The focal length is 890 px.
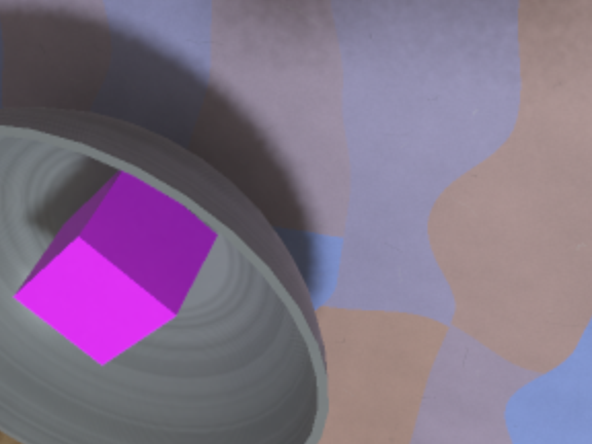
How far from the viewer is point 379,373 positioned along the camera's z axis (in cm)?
30.1

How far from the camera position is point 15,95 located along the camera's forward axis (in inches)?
10.44

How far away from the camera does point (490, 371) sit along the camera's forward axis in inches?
11.23

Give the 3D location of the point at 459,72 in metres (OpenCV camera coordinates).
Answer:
(0.038, -0.035, 0.221)

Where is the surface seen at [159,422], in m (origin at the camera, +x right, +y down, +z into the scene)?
(-0.048, 0.071, 0.307)

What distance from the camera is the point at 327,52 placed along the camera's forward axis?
22.7cm

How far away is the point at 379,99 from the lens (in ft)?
0.761

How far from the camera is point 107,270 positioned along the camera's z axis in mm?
244

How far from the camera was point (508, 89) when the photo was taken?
0.221m

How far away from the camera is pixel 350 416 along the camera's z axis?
0.321 meters
